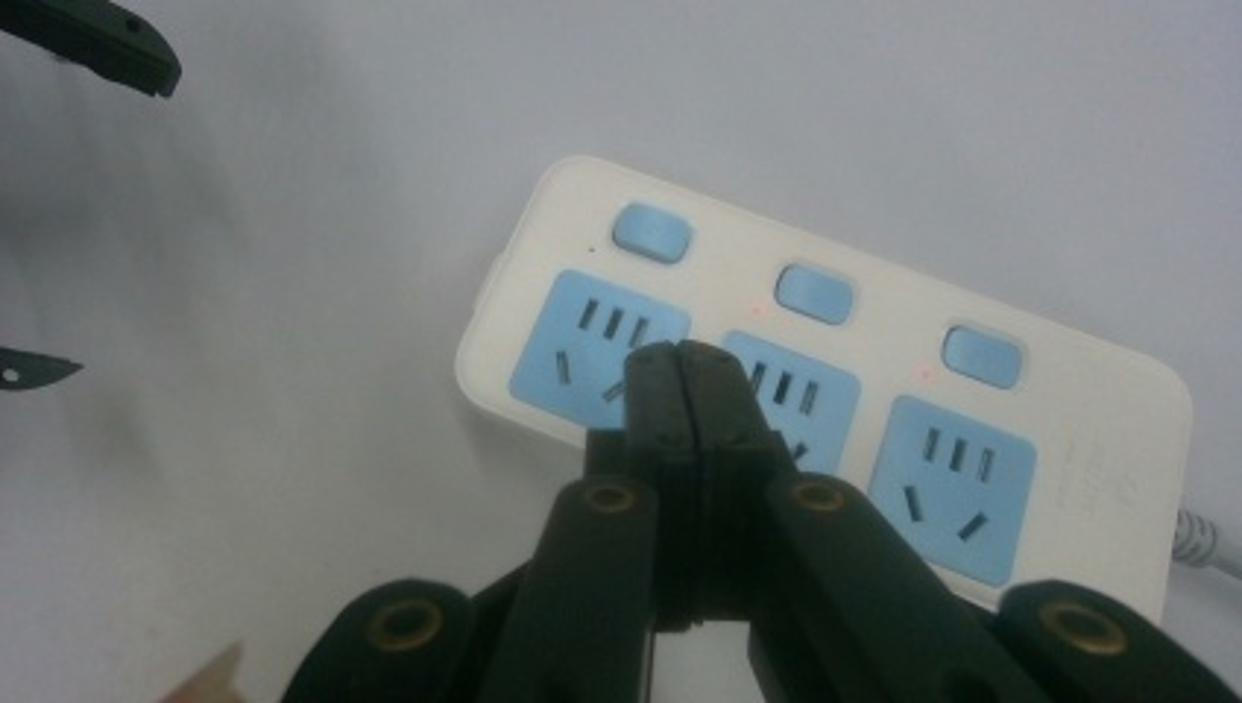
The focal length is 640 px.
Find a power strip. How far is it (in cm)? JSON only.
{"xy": [1003, 426], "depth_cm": 14.7}
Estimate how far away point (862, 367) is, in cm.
15.0
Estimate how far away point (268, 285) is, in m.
0.184
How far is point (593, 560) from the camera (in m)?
0.062
